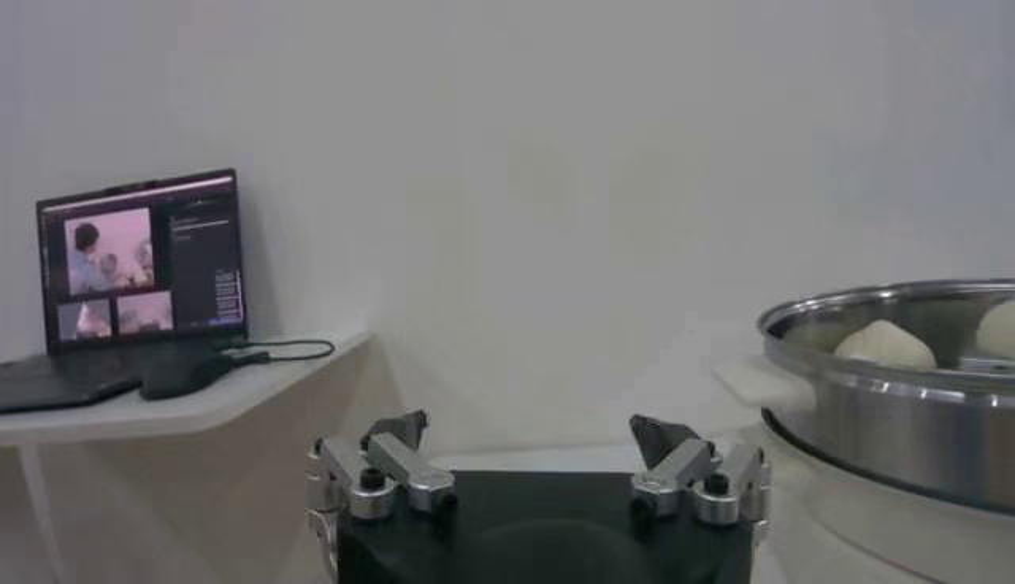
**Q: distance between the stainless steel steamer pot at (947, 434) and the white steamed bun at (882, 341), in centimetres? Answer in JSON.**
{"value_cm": 18.2}

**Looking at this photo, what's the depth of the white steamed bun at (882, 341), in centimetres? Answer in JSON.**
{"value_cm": 43.4}

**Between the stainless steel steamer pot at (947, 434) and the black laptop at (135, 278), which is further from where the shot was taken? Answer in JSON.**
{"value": "black laptop"}

